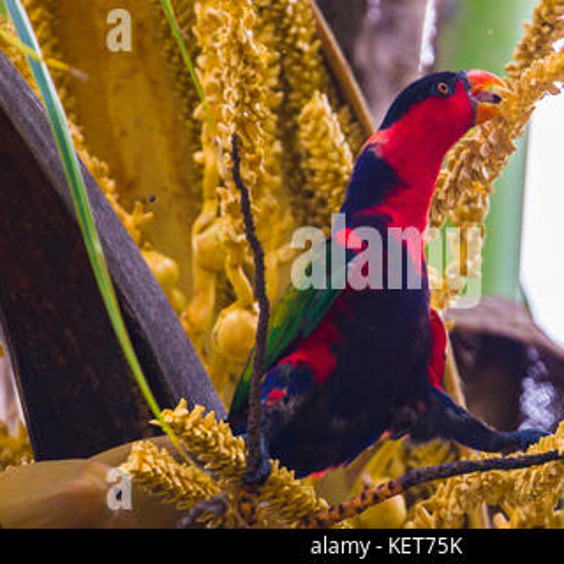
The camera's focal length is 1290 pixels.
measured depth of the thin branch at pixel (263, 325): 58.5 cm
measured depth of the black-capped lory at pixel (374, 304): 71.3 cm
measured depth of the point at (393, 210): 72.4 cm
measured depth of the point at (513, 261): 78.5 cm
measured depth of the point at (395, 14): 84.1 cm
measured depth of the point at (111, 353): 67.7 cm
